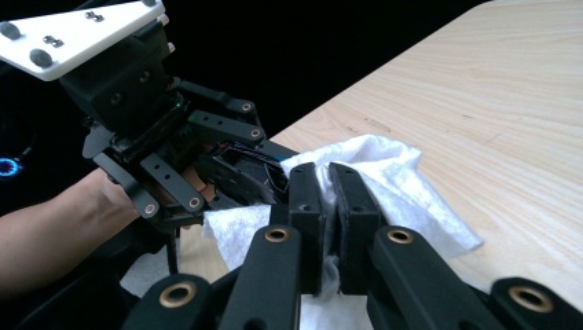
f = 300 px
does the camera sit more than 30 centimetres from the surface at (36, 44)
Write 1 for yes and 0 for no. 0
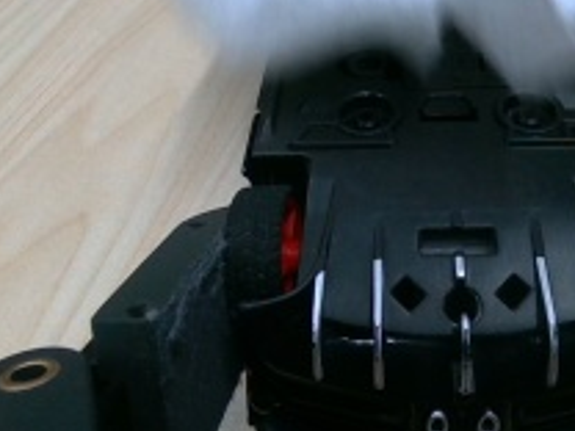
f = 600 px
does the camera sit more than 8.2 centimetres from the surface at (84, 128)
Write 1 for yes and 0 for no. 1
